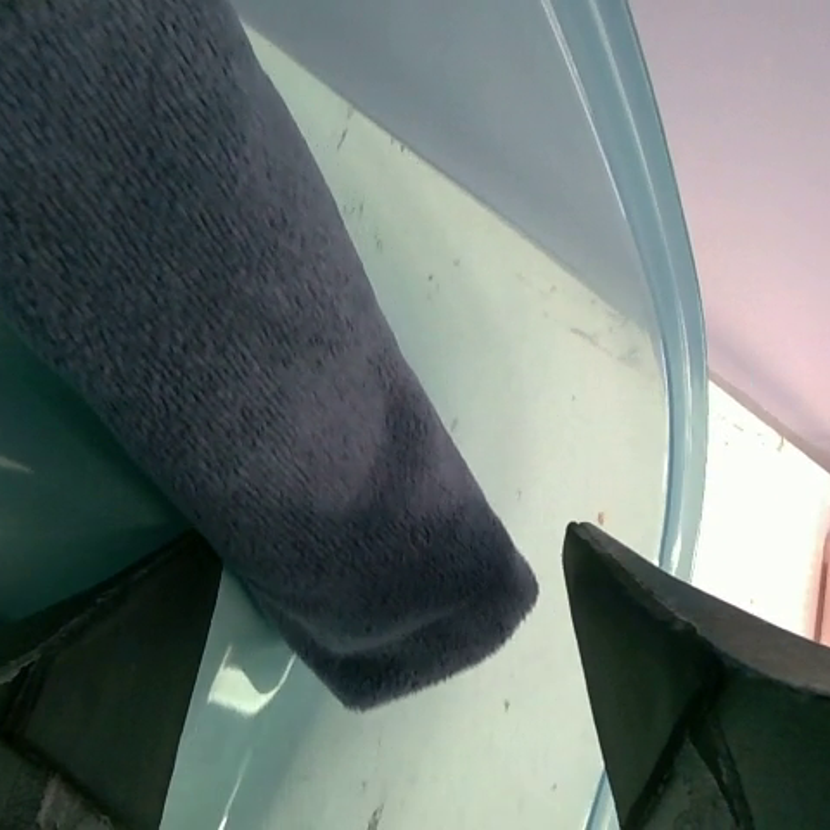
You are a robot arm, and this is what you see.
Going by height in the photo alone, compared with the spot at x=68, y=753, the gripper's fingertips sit higher.
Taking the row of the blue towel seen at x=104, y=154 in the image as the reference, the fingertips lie below it.
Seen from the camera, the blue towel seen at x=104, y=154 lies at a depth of 9.0 centimetres.
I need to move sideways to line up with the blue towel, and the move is 3.6 centimetres to the left.
